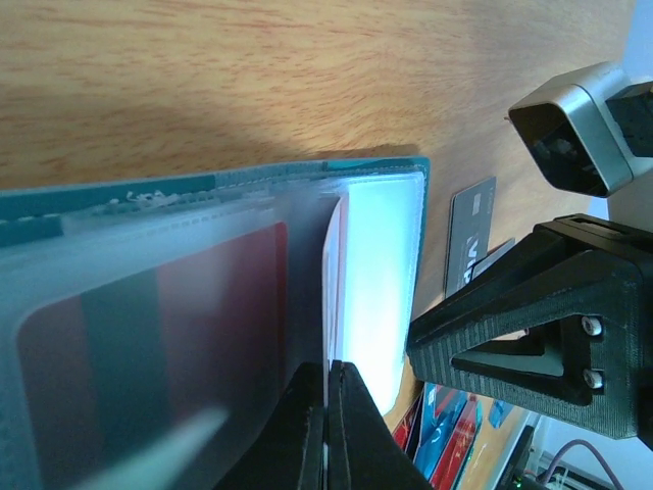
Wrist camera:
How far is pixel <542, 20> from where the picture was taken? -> 22.9 centimetres
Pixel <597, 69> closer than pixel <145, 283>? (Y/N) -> N
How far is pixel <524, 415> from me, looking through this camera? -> 53.2 centimetres
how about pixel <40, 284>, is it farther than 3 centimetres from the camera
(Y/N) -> Y
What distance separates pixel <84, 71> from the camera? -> 6.4 centimetres
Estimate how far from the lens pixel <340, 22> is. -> 10.5 centimetres
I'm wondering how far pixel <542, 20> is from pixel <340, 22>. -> 18.8 centimetres
